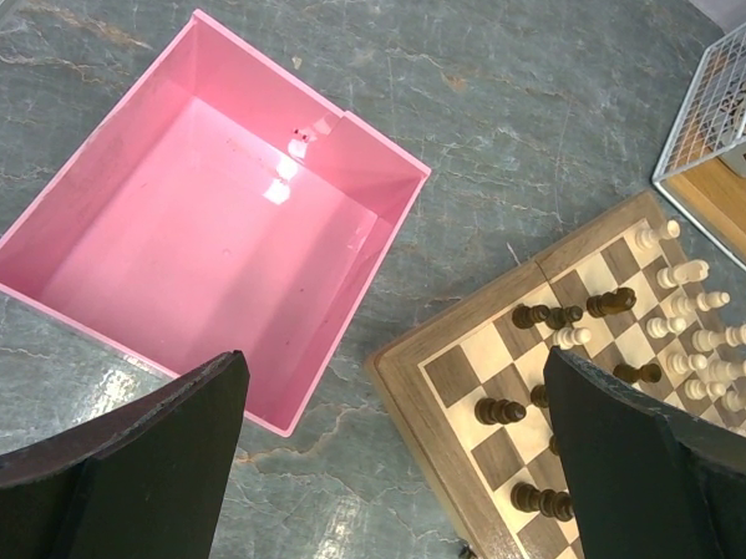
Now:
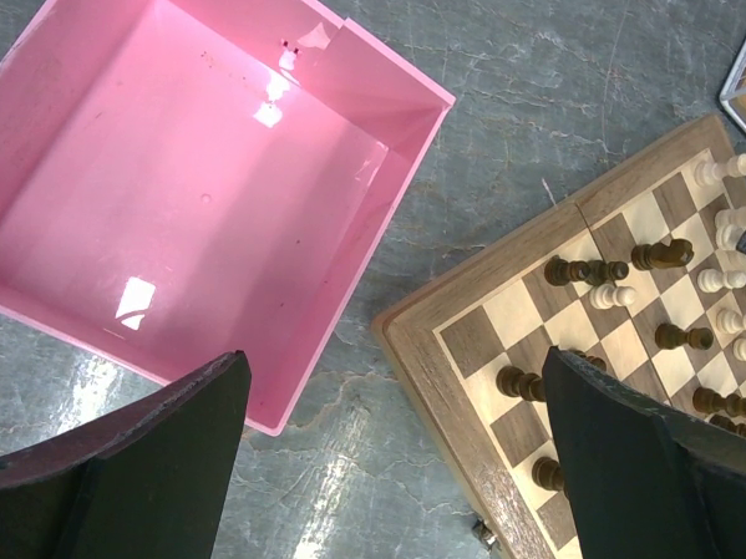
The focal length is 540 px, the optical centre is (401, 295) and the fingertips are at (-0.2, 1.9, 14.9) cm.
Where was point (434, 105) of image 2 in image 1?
[414, 176]
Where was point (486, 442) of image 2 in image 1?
[468, 467]
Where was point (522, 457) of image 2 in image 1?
[501, 482]
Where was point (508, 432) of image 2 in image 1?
[487, 458]
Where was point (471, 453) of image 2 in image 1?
[455, 477]
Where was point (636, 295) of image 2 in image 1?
[591, 335]
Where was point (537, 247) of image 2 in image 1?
[504, 296]
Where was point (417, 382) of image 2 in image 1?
[405, 411]
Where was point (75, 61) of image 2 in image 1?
[132, 143]
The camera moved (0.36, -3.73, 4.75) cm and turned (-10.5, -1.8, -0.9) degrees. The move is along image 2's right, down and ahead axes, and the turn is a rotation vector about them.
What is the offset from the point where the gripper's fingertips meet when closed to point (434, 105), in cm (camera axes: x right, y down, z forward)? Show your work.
Match in image 1: (414, 176)
Lens distortion: small
Corrected for the turn = (414, 176) rotated by (10.5, 1.8, 0.9) degrees = (435, 67)
Shift in y = 67 − 105 = -38 px
Pixels from centre = 67 − 295 = -228 px
Depth = (focal length × move down − pixels from centre × move ahead) / shift = (540 × (-3.73) − (-228) × 4.75) / (-38) = (-2014.2 − (-1083)) / (-38) = -931.2 / (-38) = 24.5 cm
Right of the camera = (x − centre x) × depth / focal length = (434 − 401) × 24.5 / 540 = 1.5 cm
Down from the camera = (y − centre y) × depth / focal length = (105 − 295) × 24.5 / 540 = -8.6 cm
Offset = (right, down, depth) − fingertips = (1.5, -8.6, 24.5) − (-0.2, 1.9, 14.9) = (1.7, -10.5, 9.6) cm
If I closed now, would that point be between the fingertips? no
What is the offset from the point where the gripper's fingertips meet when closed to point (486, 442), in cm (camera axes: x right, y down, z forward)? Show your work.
Match in image 1: (468, 467)
Lens distortion: small
Corrected for the turn = (468, 467) rotated by (10.5, 1.8, 0.9) degrees = (480, 364)
Shift in y = 364 − 442 = -78 px
Pixels from centre = 364 − 295 = 69 px
Depth = (focal length × move down − pixels from centre × move ahead) / shift = (540 × (-3.73) − 69 × 4.75) / (-78) = (-2014.2 − 327.75) / (-78) = -2341.95 / (-78) = 30.0 cm
Right of the camera = (x − centre x) × depth / focal length = (486 − 401) × 30.0 / 540 = 4.7 cm
Down from the camera = (y − centre y) × depth / focal length = (442 − 295) × 30.0 / 540 = 8.2 cm
Offset = (right, down, depth) − fingertips = (4.7, 8.2, 30.0) − (-0.2, 1.9, 14.9) = (4.9, 6.3, 15.1) cm
If I closed now, would that point be between the fingertips? no
